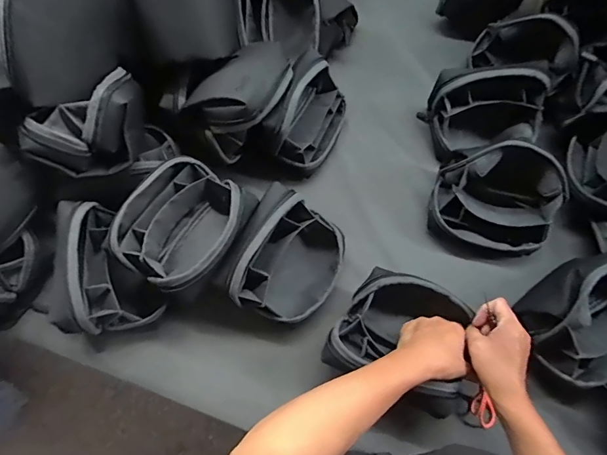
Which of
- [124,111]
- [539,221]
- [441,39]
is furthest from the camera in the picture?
[441,39]

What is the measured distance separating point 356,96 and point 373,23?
178mm

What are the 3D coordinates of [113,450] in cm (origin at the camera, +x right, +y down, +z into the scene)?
(-62.2, 72.9, 131.4)

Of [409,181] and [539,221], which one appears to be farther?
[409,181]

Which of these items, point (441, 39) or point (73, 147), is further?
point (441, 39)

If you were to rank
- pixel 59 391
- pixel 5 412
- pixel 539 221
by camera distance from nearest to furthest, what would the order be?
pixel 539 221 < pixel 5 412 < pixel 59 391

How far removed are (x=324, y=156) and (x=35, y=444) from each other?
1406 mm

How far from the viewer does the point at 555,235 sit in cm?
60.8

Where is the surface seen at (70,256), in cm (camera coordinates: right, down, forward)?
(-28.1, 3.5, 48.4)

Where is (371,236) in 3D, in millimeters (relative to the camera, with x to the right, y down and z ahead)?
(102, 13, 605)

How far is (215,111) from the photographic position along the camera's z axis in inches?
20.56

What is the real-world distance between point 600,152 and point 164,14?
0.643m

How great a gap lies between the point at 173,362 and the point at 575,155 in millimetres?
663

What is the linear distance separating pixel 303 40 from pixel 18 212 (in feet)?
1.708

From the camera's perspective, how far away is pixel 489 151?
0.530 metres

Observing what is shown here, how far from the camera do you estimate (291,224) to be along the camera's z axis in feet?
1.786

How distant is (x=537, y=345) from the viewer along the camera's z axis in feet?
1.661

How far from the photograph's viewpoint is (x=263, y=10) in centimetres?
67.0

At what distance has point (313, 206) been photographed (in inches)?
25.42

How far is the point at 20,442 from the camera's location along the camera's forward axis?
132.2 cm

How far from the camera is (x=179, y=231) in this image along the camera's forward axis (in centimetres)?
55.6

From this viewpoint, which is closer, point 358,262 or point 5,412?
point 358,262

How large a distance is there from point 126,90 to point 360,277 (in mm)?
411
